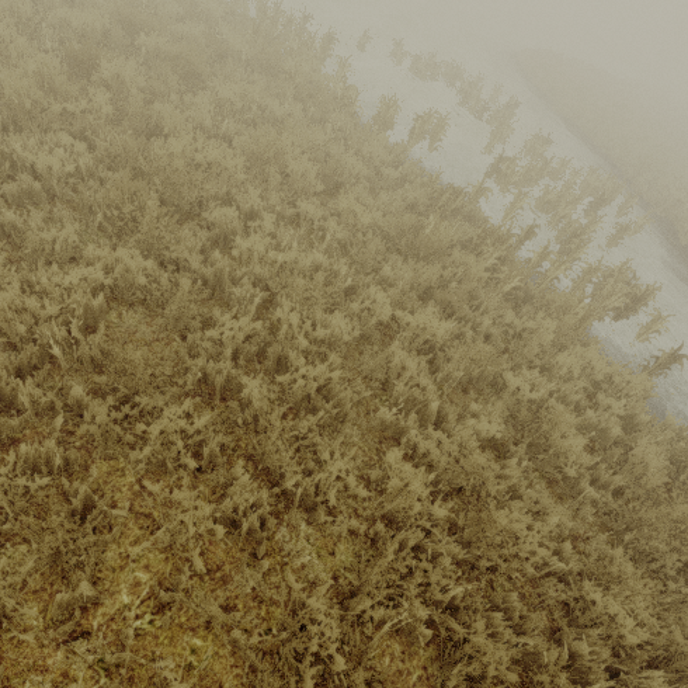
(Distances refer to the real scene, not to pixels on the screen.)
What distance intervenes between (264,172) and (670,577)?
6879 mm

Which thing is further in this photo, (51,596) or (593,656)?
(593,656)

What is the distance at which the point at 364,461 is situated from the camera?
414 cm

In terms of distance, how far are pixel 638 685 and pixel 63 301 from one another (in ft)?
18.5

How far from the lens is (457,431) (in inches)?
178

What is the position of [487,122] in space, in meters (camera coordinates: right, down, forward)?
(4.30, -6.59, 14.10)

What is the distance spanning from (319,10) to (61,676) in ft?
67.0

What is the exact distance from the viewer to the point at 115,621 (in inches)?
104

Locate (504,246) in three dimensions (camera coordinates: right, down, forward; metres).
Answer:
(2.40, -1.44, 6.91)

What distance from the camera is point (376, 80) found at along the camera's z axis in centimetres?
1371

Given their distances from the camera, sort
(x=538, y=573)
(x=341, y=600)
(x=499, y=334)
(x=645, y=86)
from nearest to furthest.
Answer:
(x=341, y=600), (x=538, y=573), (x=499, y=334), (x=645, y=86)

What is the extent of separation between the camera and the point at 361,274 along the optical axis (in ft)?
19.2

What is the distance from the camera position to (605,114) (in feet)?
63.9

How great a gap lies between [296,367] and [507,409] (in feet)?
9.03

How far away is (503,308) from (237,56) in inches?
286

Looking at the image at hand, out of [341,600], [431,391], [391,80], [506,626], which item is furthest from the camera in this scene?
[391,80]

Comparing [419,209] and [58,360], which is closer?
[58,360]

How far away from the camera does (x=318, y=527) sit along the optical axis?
3533 mm

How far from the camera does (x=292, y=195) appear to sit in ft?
21.4

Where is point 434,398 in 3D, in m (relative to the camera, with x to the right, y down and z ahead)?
(0.92, 0.56, 4.56)

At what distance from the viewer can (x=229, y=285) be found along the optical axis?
15.6 ft

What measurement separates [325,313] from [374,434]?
1.66 meters

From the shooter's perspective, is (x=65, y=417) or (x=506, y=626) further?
(x=506, y=626)
